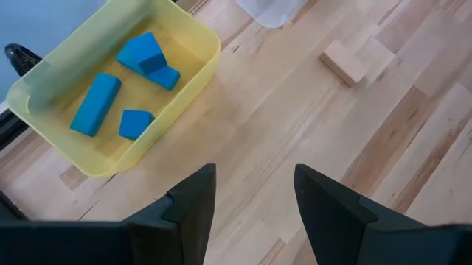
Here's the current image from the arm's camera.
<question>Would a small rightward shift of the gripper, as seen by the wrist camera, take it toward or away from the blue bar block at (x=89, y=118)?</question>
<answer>Away from</answer>
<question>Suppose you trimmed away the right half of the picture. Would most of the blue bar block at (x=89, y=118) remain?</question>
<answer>Yes</answer>
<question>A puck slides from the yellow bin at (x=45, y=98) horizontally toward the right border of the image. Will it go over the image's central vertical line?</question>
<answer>Yes</answer>
